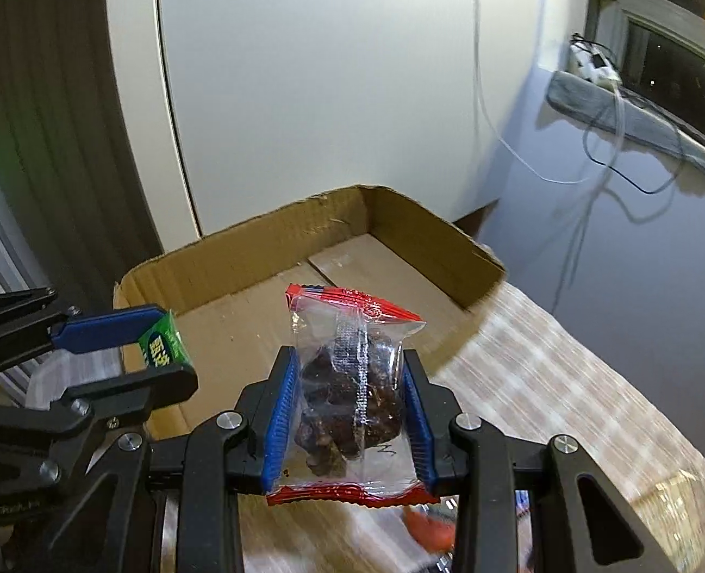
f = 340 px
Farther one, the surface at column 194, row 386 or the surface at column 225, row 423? My answer is the surface at column 194, row 386.
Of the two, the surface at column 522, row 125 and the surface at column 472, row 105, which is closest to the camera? I'd say the surface at column 472, row 105.
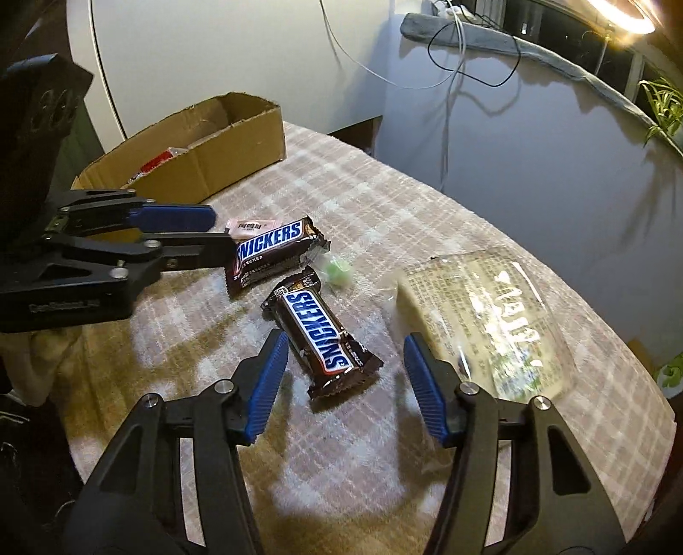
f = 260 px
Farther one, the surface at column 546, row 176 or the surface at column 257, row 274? My answer is the surface at column 546, row 176.
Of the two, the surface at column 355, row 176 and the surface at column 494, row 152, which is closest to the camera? I'd say the surface at column 355, row 176.
